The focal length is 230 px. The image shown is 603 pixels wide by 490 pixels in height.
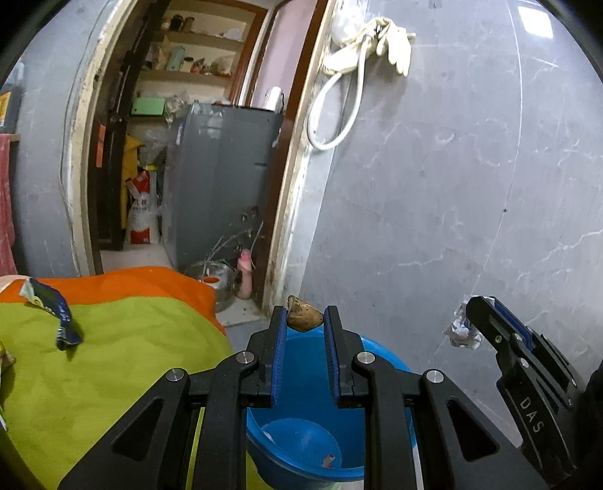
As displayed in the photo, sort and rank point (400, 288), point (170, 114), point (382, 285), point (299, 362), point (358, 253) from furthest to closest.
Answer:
point (170, 114)
point (358, 253)
point (382, 285)
point (400, 288)
point (299, 362)

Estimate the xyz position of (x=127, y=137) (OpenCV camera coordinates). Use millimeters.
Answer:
(-1062, -705, 959)

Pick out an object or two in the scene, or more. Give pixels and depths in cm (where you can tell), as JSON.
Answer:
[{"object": "dark blue wrapper", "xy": [57, 313]}, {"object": "blue bucket", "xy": [381, 352]}, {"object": "small brown scrap", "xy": [303, 319], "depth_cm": 11.9}]

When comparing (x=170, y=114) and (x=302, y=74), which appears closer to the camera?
(x=302, y=74)

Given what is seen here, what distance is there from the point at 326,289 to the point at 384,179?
17.66 inches

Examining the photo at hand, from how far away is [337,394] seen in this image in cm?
6.6

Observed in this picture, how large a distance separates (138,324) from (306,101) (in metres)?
0.78

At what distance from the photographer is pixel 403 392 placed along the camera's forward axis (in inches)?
2.51

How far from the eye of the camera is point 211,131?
0.83 metres

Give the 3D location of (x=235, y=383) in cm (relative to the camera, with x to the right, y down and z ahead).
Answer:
(-2.2, 4.2, 6.4)

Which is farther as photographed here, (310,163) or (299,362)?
(310,163)

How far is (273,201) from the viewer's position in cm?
84.3

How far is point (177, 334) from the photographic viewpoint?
17.7 centimetres

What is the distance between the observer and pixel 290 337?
0.35m

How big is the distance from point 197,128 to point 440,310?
3.508 feet

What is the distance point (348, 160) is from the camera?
71.7 centimetres

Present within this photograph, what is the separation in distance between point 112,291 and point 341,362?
0.26 meters

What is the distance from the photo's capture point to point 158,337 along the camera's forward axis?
0.16 metres
